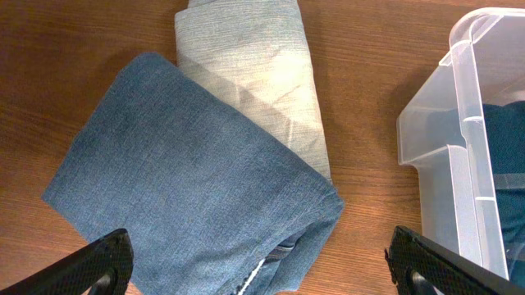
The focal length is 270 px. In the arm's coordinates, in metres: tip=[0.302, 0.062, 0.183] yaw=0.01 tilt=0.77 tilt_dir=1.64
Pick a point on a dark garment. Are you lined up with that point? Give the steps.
Dark garment: at (504, 117)
Where the gripper would land, going straight down: (268, 237)
Gap right in the picture: about 0.213 m
Gap up in the picture: about 0.106 m
Picture right, in the arm's axes = (cos(yaw), sin(yaw)) = (cos(0.01), sin(0.01)) = (1.000, 0.010)
Picture up, in the arm's axes = (-sin(yaw), cos(yaw)) = (-0.010, 1.000)
Move = gap right * picture right + gap up * picture up = 0.213 * (1.000, 0.010) + 0.106 * (-0.010, 1.000) = (0.212, 0.108) m
Goal = tip + move = (0.302, 0.062) + (0.212, 0.108) = (0.514, 0.170) m
Distance to move = sqrt(0.212^2 + 0.108^2) = 0.238 m
Lined up (within 0.02 m)? 0.238 >= 0.02, so no
